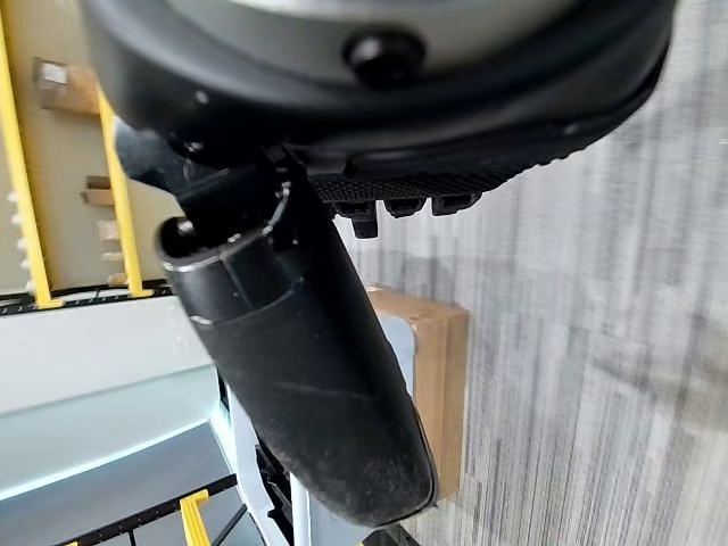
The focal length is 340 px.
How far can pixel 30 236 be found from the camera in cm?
143.3

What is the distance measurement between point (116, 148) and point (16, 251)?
200.5 cm

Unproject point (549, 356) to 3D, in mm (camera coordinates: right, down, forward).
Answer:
(324, 124, 596)

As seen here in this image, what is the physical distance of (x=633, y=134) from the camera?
464 mm

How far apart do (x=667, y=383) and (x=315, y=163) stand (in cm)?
60.6

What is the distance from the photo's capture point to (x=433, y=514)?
35.31 inches

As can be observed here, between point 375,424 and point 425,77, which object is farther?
point 375,424

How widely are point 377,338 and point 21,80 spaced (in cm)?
210.2

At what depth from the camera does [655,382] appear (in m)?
0.478

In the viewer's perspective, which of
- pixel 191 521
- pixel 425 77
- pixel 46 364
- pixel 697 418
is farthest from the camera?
pixel 46 364

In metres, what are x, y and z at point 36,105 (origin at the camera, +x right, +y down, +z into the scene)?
(-1.378, -0.759, 1.416)

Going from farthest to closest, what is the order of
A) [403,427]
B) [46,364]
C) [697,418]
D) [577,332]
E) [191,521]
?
[46,364], [191,521], [577,332], [697,418], [403,427]

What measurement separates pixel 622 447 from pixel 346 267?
649mm

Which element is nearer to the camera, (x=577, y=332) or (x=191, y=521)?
(x=577, y=332)

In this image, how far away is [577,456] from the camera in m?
0.581

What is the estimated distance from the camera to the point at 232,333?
0.234 feet

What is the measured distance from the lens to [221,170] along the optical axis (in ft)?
0.211

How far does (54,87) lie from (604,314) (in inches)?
80.72

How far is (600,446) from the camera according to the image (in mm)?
550

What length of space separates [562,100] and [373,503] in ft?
0.337

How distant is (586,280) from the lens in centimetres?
53.3

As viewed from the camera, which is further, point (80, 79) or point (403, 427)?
point (80, 79)

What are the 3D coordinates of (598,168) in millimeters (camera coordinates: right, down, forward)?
(345, -171, 502)
